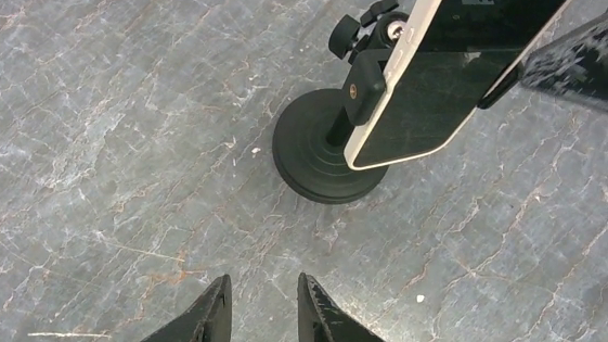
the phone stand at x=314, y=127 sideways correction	4.4 cm right
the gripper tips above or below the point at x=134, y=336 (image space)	above
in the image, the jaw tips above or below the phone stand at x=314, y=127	below
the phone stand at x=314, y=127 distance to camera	39.1 cm
